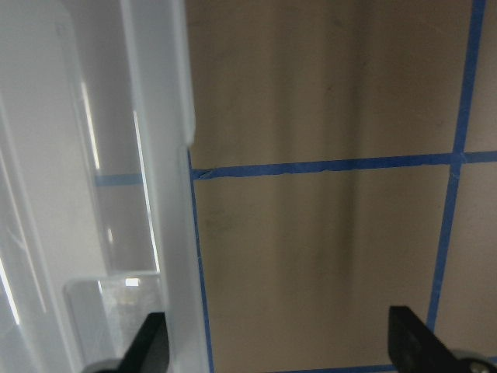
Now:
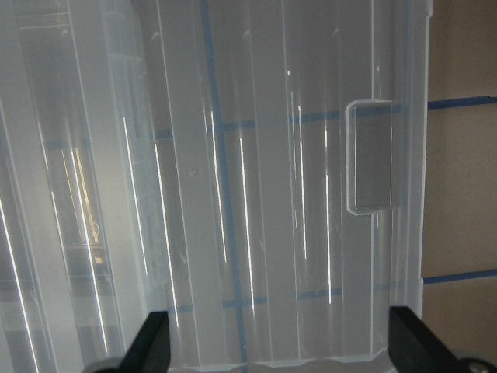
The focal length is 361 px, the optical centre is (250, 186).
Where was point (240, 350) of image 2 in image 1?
out of view
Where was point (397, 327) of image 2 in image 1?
on the gripper
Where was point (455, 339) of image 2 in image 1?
out of view
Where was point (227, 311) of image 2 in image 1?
out of view
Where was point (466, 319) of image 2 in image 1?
out of view
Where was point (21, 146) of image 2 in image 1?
out of view
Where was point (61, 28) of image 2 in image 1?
out of view
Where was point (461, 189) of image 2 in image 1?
out of view
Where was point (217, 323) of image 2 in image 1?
out of view
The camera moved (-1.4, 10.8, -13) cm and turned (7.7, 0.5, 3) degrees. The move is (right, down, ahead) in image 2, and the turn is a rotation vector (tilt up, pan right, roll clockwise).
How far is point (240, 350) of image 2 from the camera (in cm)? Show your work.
Same point in image 1: out of view, so can't triangulate
Estimated depth ≈ 51.1 cm
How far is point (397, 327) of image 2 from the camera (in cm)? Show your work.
Same point in image 1: it moves with the camera, so can't triangulate
Estimated depth ≈ 13.6 cm
